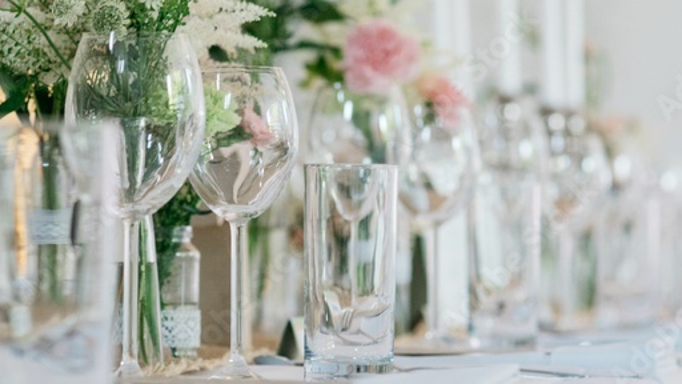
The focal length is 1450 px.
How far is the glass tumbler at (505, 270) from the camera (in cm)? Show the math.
Endpoints: (506, 171), (504, 350)
Actual size ≈ 21.9 cm
Size in pixels = √((506 − 504)² + (350 − 171)²) = 179 px
Depth = focal length × actual size / size in pixels = 1450 × 21.9 / 179 = 177.4 cm
